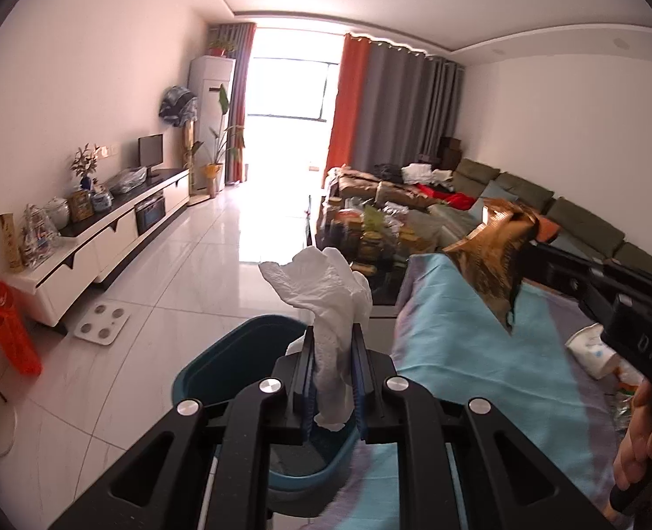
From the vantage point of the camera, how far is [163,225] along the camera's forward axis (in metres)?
2.00

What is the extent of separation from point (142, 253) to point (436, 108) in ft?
12.56

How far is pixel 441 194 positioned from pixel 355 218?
1.72m

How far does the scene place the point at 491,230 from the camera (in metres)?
0.13

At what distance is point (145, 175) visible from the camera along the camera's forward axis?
5.927 ft

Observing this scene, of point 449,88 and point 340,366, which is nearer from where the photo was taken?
point 340,366

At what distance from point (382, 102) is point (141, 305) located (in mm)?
3461

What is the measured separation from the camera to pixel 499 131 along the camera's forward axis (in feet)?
7.59

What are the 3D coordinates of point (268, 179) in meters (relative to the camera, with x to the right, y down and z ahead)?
(-0.833, -1.226, 3.690)

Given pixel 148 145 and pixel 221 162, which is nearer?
pixel 148 145

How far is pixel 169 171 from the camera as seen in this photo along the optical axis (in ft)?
7.16

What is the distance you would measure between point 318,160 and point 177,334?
125.27 inches

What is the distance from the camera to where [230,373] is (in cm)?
33.3

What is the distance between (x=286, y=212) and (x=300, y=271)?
2.65 meters

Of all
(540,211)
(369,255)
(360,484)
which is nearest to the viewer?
(360,484)

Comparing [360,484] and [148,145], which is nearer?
[360,484]

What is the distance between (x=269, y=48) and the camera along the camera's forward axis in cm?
271.0

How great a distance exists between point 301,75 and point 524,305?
3.78 meters

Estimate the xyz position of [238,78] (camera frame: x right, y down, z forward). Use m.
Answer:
(-1.110, -2.324, 2.653)

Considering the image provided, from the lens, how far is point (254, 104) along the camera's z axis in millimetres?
3133

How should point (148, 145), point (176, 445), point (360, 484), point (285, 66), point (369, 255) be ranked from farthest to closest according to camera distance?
point (285, 66)
point (148, 145)
point (369, 255)
point (360, 484)
point (176, 445)

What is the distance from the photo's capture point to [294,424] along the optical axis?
0.07m

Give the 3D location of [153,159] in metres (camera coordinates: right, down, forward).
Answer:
(-1.619, -0.984, 2.008)
